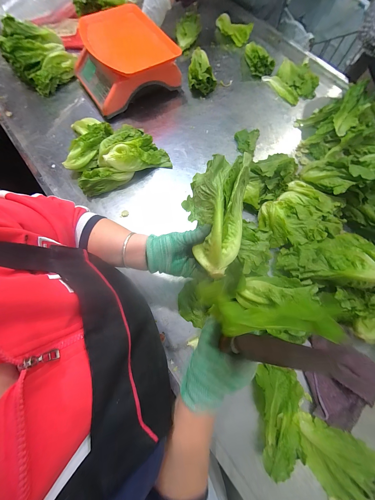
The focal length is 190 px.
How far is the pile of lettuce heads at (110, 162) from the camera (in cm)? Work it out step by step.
Edge pixels: (63, 163), (172, 163)
Real size: about 32.3 cm
Size in the image = 172 - 63 = 109 px
Distance from the camera = focal length * real size / size in the image = 190 * 32.3 / 109 = 56.3 cm
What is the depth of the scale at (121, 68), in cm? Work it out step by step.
Edge pixels: (121, 5), (121, 112)
Real size: about 35.6 cm
Size in the image = 112 - 5 = 107 px
Distance from the camera = focal length * real size / size in the image = 190 * 35.6 / 107 = 63.2 cm
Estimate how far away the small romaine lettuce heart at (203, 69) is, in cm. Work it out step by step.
Edge pixels: (193, 50), (209, 94)
Real size: about 16.7 cm
Size in the image = sqrt((209 - 193)^2 + (94 - 50)^2) = 47 px
Distance from the camera = focal length * real size / size in the image = 190 * 16.7 / 47 = 67.5 cm
